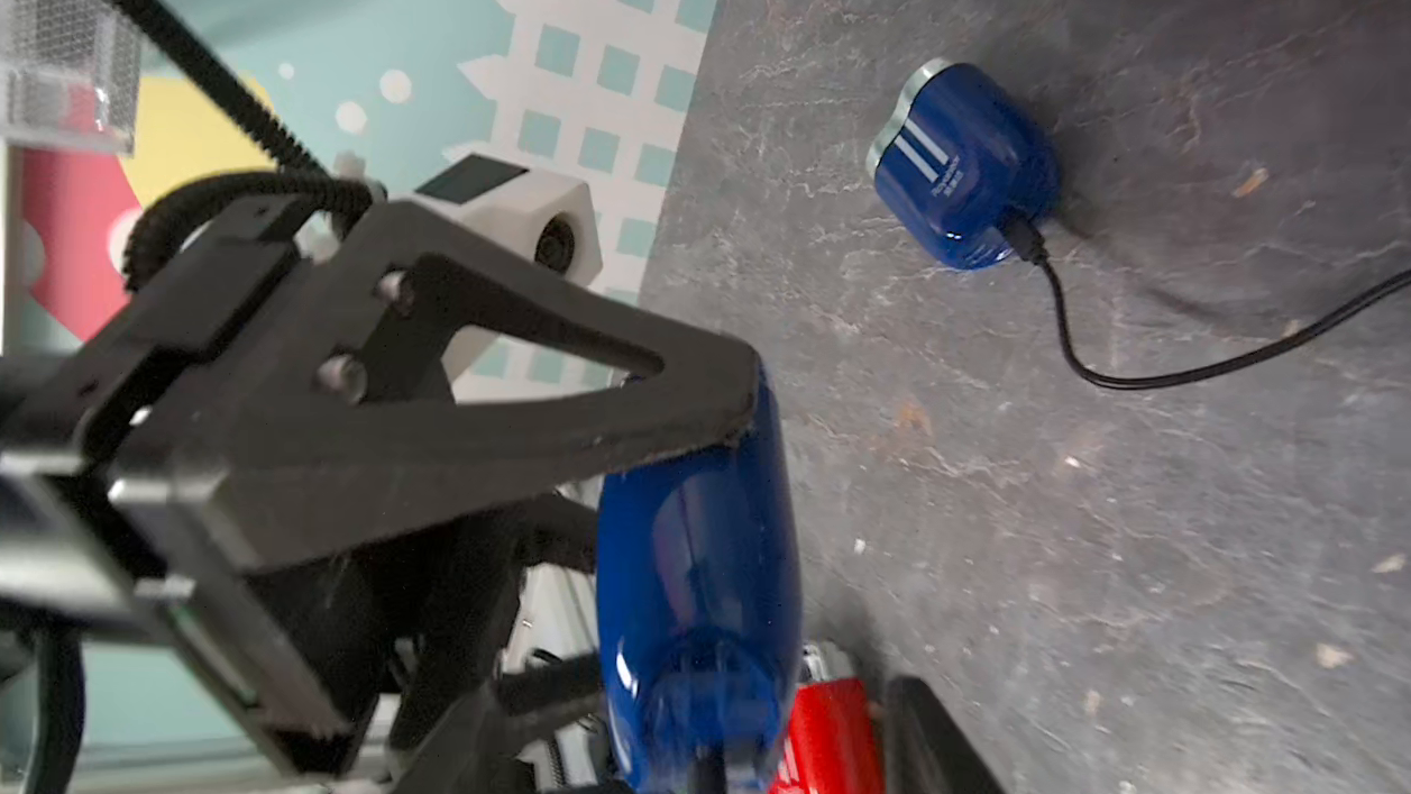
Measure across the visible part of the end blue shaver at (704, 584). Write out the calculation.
Real span ≈ 3.2 cm
Edges: (596, 591), (798, 578)
Apparent span = √((798 − 596)² + (591 − 578)²) = 202 px
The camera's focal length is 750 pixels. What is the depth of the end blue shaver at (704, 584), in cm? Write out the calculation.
Distance from the camera = focal length × real span ÷ apparent span = 750 × 3.2 ÷ 202 = 11.9 cm
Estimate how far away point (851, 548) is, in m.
0.331
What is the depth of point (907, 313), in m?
0.320
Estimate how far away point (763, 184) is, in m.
0.443
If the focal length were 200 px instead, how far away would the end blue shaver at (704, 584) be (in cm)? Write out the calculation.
Distance from the camera = focal length × real span ÷ apparent span = 200 × 3.2 ÷ 202 = 3.2 cm
